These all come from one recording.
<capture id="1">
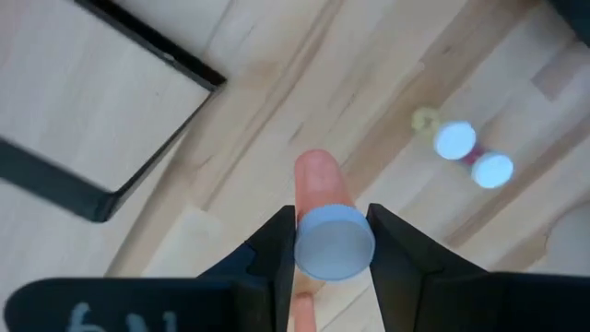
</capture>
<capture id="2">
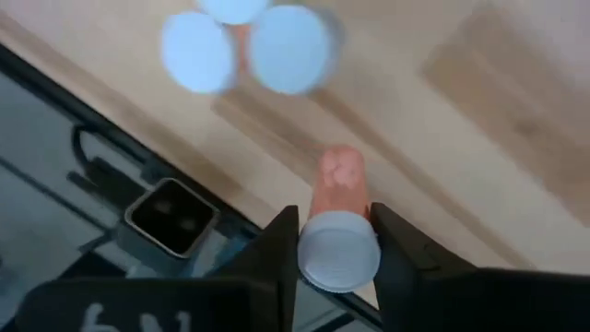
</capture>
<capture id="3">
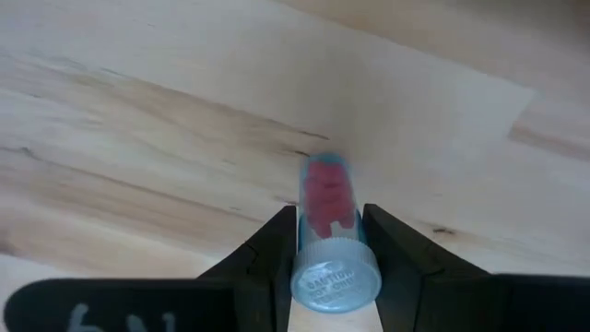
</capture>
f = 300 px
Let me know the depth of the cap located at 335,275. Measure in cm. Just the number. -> 7.9
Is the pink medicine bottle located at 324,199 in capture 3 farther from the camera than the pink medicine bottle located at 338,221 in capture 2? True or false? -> True.
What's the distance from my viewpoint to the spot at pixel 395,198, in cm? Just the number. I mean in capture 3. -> 15.2
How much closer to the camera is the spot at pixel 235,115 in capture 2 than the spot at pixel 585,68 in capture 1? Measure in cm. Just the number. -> 4.9
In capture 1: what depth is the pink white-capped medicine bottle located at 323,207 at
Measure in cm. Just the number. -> 9.2
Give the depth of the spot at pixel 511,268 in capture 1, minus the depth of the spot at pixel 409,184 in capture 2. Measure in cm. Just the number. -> 15.2
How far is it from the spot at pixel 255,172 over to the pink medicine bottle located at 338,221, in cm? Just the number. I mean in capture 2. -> 13.0
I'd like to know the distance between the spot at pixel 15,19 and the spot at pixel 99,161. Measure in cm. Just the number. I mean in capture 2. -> 10.3
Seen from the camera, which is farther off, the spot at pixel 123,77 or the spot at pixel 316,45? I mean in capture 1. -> spot at pixel 316,45
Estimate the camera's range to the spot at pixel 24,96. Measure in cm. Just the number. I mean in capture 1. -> 19.3
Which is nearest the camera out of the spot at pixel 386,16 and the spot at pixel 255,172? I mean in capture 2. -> spot at pixel 386,16
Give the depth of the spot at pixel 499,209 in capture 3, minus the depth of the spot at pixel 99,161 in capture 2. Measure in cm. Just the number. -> -5.6
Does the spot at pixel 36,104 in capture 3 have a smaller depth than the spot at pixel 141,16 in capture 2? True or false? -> True.
